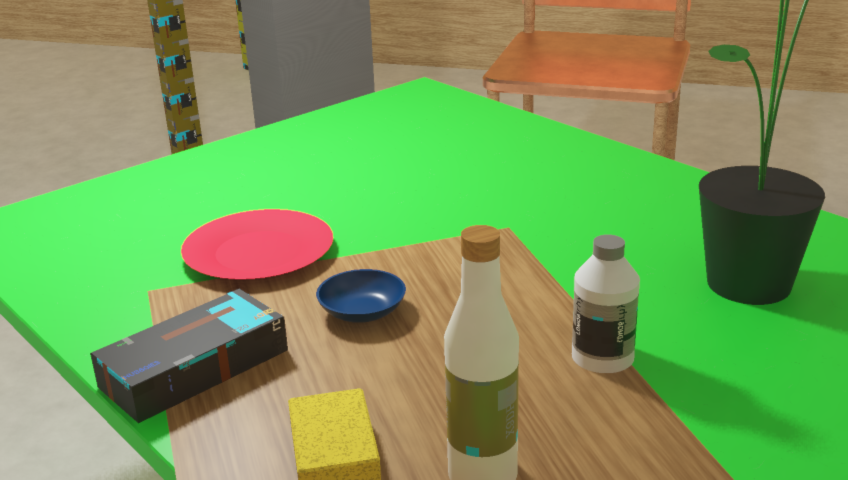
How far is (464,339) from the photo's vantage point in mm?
801

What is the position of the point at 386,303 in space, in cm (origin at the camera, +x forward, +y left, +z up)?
(113.7, 4.2, -7.0)

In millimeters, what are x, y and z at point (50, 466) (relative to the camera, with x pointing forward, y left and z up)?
(1882, 685, -416)

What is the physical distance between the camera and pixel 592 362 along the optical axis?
1011 millimetres

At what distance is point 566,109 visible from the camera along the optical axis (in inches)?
135.99

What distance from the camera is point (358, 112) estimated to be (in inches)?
66.86

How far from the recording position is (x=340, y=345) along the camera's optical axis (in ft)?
3.521

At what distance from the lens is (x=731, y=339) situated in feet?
3.473

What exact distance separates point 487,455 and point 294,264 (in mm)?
445

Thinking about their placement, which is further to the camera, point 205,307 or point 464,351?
point 205,307

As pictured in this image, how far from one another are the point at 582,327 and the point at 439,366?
0.148 meters

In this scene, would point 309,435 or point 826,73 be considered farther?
point 826,73

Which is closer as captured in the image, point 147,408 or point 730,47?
point 147,408

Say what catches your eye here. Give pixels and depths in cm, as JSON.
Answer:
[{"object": "bottle", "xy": [605, 308], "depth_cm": 97.9}, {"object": "box", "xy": [188, 354], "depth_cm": 99.1}]

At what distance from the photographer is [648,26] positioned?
11.821ft

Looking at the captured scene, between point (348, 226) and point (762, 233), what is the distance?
0.518m

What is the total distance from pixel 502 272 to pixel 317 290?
222 millimetres

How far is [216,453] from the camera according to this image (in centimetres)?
92.2
